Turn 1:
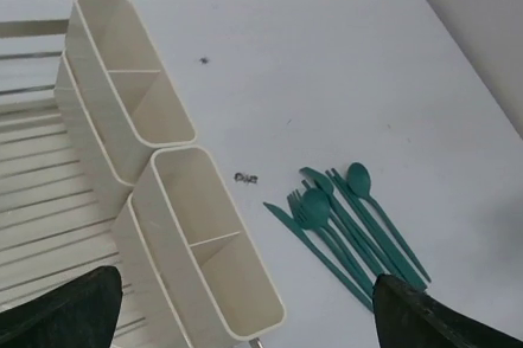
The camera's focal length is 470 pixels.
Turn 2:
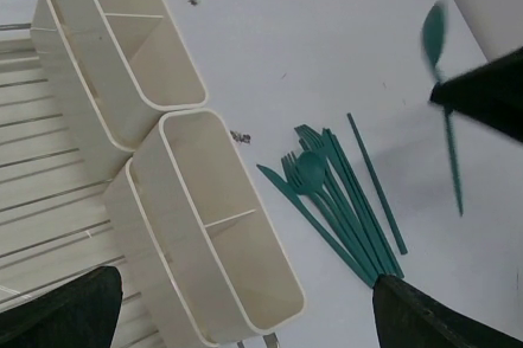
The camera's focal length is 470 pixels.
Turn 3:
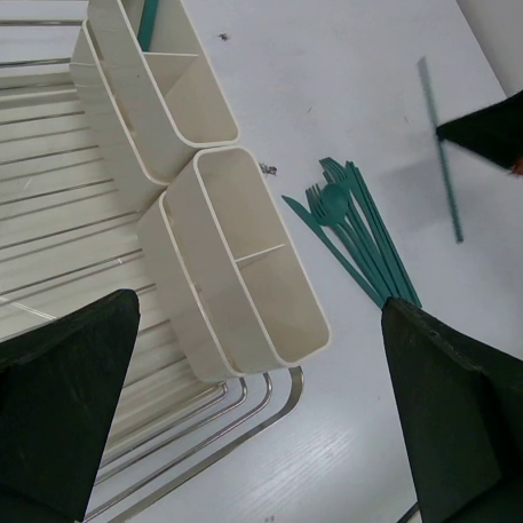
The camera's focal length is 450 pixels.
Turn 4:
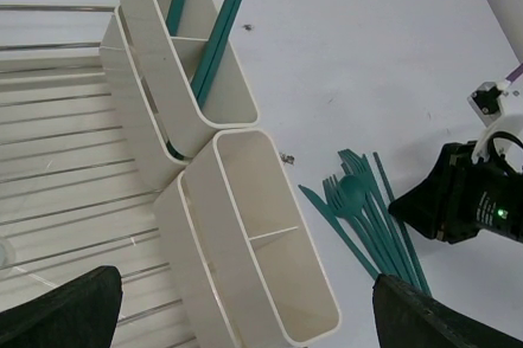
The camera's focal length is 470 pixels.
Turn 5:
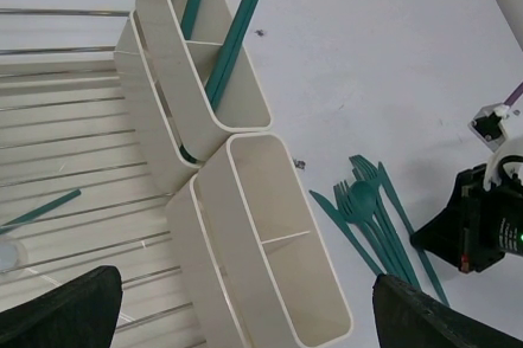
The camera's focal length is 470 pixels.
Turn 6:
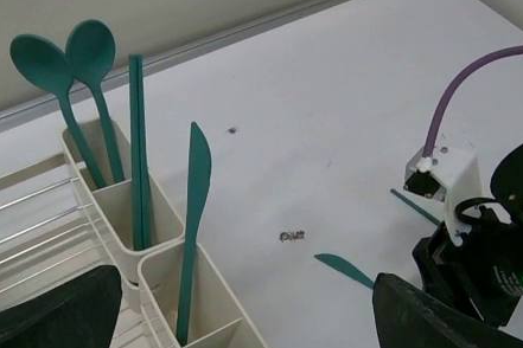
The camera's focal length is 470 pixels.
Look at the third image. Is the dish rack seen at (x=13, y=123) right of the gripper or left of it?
Left.
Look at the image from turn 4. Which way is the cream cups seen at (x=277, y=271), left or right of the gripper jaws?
Right.
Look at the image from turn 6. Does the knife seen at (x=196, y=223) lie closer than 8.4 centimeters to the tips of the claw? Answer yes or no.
No.
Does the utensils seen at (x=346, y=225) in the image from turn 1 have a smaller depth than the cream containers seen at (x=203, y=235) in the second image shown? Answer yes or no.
No.
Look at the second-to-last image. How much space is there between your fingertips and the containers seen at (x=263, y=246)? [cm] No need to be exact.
Approximately 12 centimeters.
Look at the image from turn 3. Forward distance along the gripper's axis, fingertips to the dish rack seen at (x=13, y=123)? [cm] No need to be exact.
Approximately 23 centimeters.
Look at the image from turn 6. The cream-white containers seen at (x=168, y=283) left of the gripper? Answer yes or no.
Yes.
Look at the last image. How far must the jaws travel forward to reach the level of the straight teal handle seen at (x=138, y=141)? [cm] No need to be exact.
Approximately 17 centimeters.
